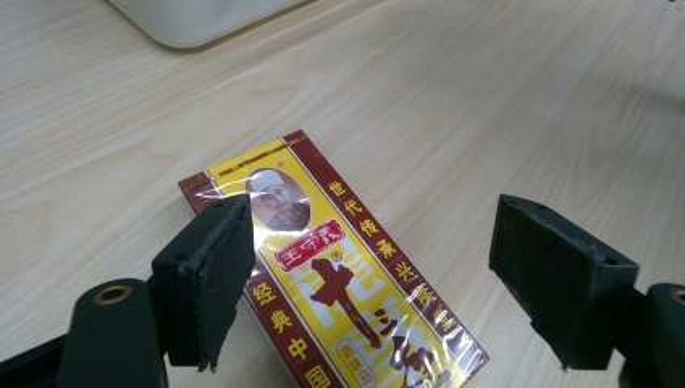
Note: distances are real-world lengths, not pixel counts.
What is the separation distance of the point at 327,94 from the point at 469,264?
0.411ft

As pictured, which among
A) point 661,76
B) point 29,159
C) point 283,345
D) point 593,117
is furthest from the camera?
point 661,76

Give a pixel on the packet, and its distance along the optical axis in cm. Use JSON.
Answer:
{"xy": [340, 283], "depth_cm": 12.7}

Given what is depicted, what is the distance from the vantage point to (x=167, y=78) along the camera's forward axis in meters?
0.20

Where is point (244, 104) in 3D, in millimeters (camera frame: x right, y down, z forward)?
(-55, -51, 197)

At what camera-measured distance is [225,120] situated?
18.9 cm

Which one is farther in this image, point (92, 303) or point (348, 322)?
point (348, 322)

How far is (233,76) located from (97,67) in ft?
0.24

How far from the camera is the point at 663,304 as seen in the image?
0.197ft

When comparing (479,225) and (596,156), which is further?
(596,156)

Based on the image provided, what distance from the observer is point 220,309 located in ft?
0.25

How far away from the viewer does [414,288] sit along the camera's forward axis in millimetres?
131

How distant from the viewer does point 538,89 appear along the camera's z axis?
0.25 metres

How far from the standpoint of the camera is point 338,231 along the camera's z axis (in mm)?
138

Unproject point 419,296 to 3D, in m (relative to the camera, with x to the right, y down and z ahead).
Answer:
(0.028, 0.038, 0.130)

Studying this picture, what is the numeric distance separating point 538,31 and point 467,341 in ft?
0.92

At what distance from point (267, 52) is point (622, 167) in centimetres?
23.9

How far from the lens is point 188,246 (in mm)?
70
